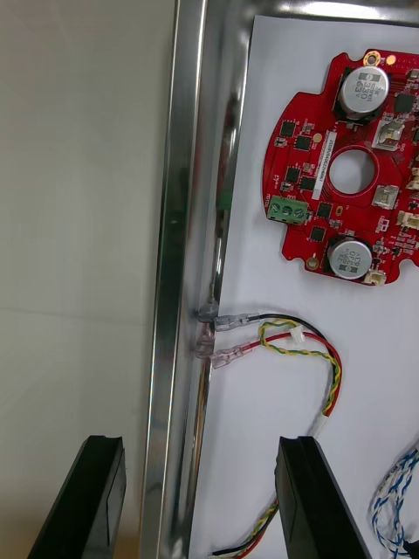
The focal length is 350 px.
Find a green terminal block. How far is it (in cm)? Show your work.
Pixel: (285, 210)
Edges: (269, 207), (306, 214)
Size in the image = √((306 - 269)² + (214 - 207)²) = 38 px
Physical size ≈ 1.6 cm
Depth = focal length × physical size / size in the image = 350 × 1.6 / 38 = 14.7 cm
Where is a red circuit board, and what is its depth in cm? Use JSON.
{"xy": [388, 238], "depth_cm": 14.5}
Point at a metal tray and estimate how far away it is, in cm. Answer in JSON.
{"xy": [209, 49], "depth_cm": 12.2}
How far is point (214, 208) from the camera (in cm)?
15.7
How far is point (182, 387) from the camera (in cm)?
16.5
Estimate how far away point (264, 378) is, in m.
0.18
